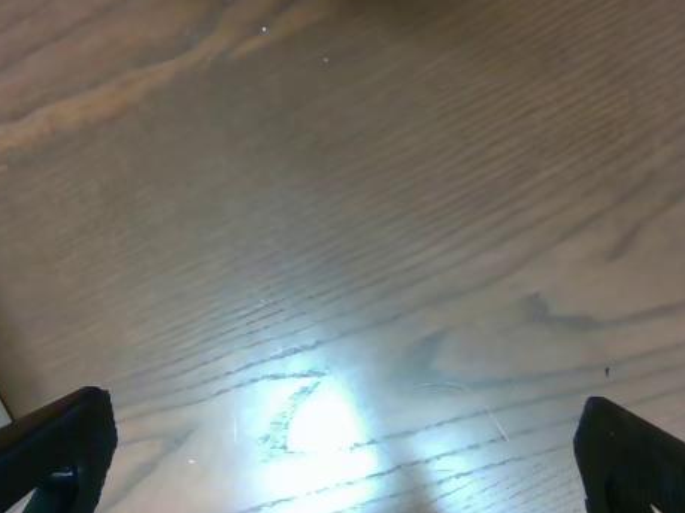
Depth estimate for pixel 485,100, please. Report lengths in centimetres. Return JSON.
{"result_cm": 25.2}
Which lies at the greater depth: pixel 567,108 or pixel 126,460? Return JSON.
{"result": "pixel 126,460"}
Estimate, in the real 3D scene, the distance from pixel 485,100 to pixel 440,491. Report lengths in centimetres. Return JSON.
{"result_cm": 22.9}
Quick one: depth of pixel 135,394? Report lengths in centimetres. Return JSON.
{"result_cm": 28.8}
